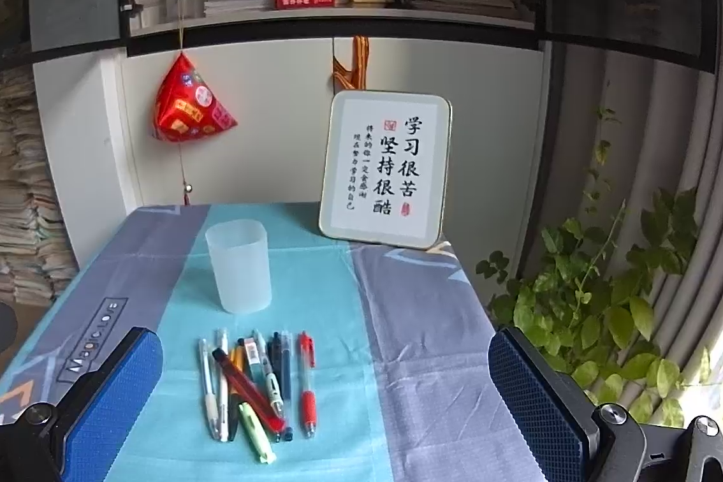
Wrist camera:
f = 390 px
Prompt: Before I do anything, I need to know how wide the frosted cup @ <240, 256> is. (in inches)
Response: 2.6

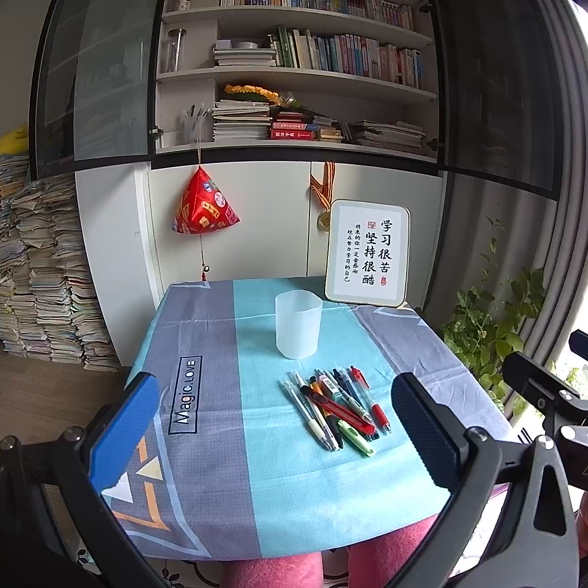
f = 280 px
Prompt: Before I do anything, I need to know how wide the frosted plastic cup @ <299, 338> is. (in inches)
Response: 2.8

